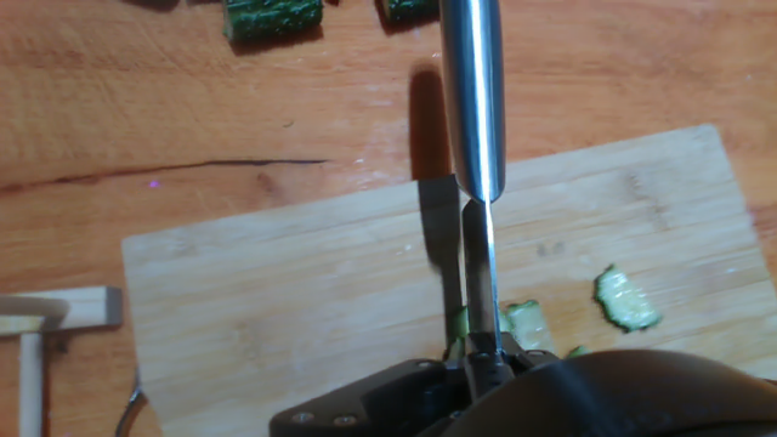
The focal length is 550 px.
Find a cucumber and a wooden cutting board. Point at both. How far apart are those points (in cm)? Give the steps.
Cucumber: pixel (633, 315), depth: about 28.5 cm
Wooden cutting board: pixel (293, 296), depth: about 27.8 cm
Offset in the image plane: about 17.5 cm
Depth offset = 28.5 - 27.8 = 0.7 cm
Straight-line distance = sqrt(offset in the image plane^2 + depth offset^2) = sqrt(17.5^2 + 0.7^2) = 17.5 cm
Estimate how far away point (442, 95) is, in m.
0.327
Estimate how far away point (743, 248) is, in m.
0.302
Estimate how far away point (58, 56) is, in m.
0.316
